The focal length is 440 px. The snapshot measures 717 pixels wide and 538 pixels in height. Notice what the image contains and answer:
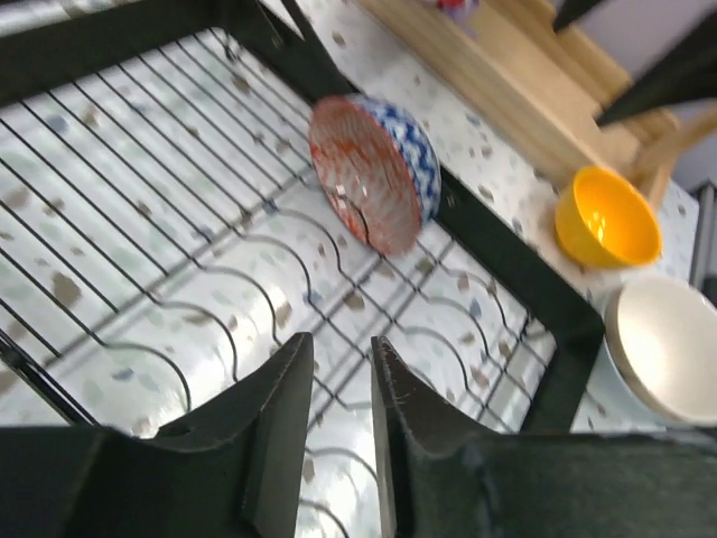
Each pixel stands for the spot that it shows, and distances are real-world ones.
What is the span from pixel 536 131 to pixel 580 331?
9.44 inches

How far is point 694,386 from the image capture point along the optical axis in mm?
346

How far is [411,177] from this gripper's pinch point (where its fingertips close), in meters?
0.138

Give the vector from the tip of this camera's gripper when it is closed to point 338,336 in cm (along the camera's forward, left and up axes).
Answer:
(17.0, 1.1, -2.2)

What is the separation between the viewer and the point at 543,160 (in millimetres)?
491

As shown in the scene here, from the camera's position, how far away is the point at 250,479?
67mm

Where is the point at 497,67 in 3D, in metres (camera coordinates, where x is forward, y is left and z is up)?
(0.465, -0.142, 0.220)

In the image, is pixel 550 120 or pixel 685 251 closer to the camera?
pixel 550 120

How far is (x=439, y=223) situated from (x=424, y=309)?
76 millimetres

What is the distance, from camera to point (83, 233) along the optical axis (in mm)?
278

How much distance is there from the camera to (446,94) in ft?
1.635

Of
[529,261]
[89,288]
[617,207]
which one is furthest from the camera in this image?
[617,207]

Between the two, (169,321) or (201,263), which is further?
(201,263)

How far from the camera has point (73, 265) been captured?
270mm

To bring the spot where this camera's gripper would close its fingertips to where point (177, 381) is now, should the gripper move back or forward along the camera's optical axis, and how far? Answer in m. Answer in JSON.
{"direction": "forward", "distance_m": 0.117}

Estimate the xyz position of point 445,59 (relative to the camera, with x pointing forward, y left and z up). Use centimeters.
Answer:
(48.5, -8.9, 23.7)

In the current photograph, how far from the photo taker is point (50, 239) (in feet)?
0.889

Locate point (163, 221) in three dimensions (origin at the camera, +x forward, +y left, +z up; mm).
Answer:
(304, 142, 36)

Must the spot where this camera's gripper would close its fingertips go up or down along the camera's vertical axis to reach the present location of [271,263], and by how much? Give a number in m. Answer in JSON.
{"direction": "up", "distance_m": 0.031}

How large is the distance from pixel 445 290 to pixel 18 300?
297 millimetres

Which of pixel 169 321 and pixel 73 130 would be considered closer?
pixel 169 321

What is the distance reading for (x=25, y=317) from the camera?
248 mm

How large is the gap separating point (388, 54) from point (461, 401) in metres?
0.381

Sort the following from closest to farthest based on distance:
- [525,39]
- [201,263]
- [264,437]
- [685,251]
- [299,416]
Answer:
[264,437] → [299,416] → [201,263] → [685,251] → [525,39]

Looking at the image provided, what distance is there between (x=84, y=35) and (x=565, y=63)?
1.936ft

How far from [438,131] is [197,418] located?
43.7 centimetres

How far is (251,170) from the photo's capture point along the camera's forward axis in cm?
35.1
